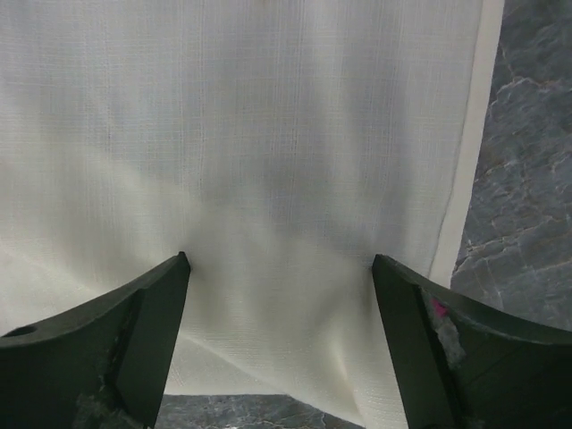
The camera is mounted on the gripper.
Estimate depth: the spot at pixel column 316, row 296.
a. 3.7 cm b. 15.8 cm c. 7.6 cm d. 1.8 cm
b.
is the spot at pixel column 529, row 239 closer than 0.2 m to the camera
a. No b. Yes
b.
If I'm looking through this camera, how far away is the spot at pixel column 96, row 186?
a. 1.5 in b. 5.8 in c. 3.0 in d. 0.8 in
b.
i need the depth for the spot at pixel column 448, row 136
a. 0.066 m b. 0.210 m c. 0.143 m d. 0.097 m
c.
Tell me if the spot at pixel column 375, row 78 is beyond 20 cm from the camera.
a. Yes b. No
b.
